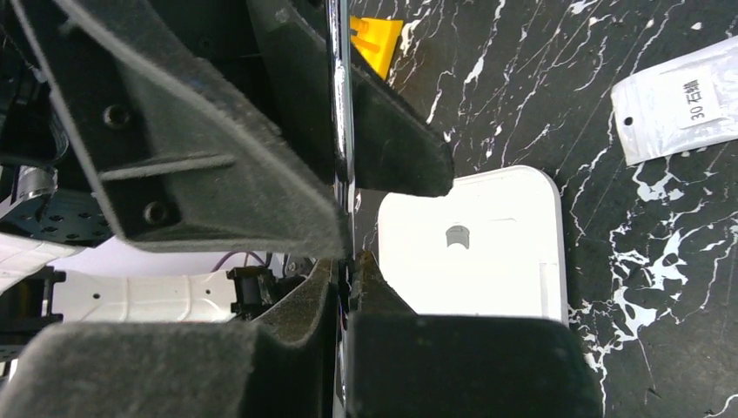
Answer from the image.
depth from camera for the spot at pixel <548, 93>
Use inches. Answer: 12.0in.
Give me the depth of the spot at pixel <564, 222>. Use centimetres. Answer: About 29.2cm.
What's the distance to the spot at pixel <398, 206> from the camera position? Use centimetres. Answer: Its depth is about 43.7cm.
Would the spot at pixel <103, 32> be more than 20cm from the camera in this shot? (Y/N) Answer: N
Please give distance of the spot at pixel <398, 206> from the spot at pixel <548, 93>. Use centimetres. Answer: Roughly 19.6cm.
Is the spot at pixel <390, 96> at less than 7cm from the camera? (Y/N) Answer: N
